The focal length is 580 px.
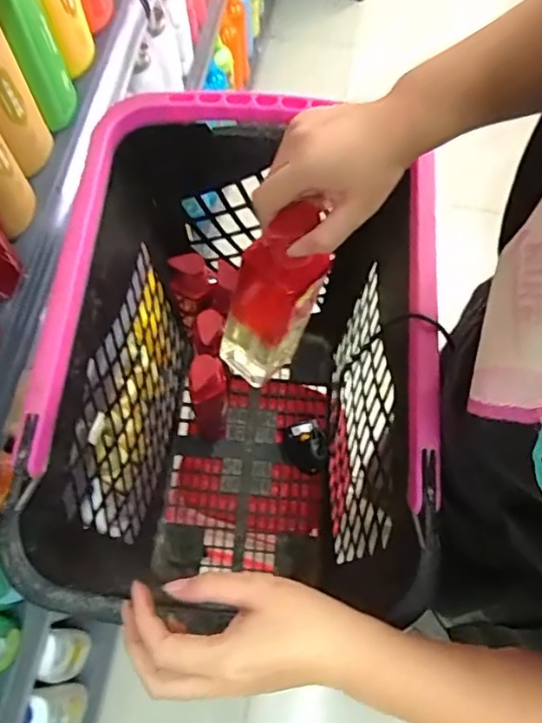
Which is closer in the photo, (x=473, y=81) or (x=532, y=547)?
(x=532, y=547)

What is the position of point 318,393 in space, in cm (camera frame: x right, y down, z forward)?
(8.4, 6.0, 101.9)

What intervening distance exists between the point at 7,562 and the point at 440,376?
408mm

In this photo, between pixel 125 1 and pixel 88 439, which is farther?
pixel 125 1

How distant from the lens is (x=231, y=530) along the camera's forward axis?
0.924m

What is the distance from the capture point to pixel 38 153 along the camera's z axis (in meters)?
0.756

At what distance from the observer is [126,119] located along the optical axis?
0.670m

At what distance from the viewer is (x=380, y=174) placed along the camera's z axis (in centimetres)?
44.5

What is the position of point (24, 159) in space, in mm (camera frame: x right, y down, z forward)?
(-306, -247, 736)

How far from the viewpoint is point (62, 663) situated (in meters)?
0.949

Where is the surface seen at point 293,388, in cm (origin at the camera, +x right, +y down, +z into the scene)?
(3.9, 5.2, 101.9)

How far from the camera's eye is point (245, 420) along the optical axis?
3.228 feet

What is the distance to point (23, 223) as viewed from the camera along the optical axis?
719mm

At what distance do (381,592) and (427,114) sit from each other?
40.6 cm

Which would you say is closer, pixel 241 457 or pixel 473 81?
pixel 473 81

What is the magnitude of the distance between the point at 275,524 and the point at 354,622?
0.584 metres

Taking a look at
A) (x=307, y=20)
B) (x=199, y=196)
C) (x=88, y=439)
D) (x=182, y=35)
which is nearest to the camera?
(x=88, y=439)

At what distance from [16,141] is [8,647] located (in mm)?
668

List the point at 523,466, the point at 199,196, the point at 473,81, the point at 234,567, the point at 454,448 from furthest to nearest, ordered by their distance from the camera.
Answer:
the point at 234,567 → the point at 199,196 → the point at 454,448 → the point at 473,81 → the point at 523,466

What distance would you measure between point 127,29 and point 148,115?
29.4 centimetres

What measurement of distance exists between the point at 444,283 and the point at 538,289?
23.2 cm

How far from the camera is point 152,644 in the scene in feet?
1.113

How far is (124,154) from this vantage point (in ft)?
2.326
